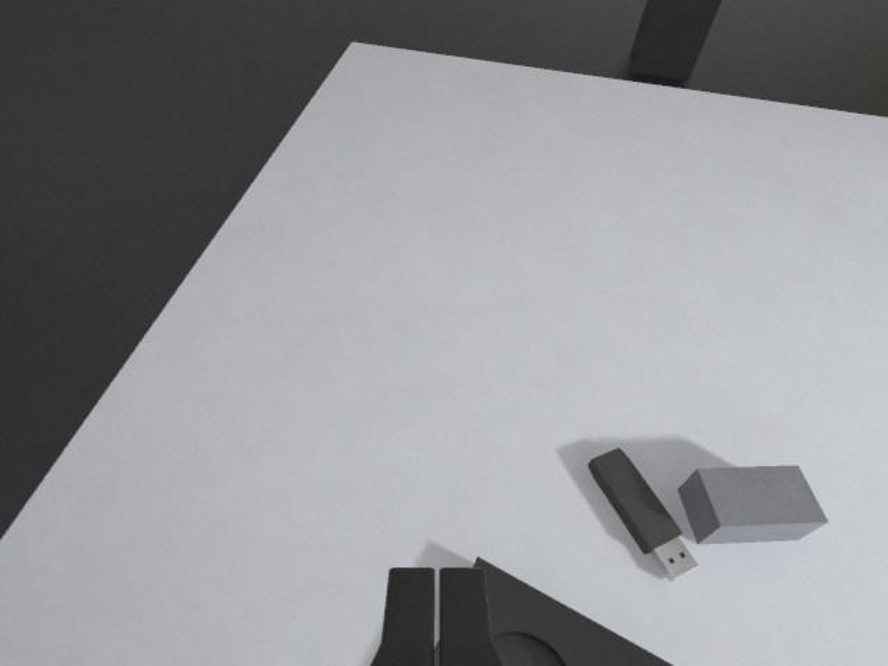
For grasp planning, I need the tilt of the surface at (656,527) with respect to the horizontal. 0 degrees
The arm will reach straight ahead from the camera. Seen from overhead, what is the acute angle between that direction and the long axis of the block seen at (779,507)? 82 degrees
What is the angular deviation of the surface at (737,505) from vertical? 90 degrees
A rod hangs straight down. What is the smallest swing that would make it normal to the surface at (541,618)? 0 degrees
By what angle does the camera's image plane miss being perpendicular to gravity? 40 degrees
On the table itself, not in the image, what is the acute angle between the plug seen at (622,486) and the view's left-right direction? 66 degrees
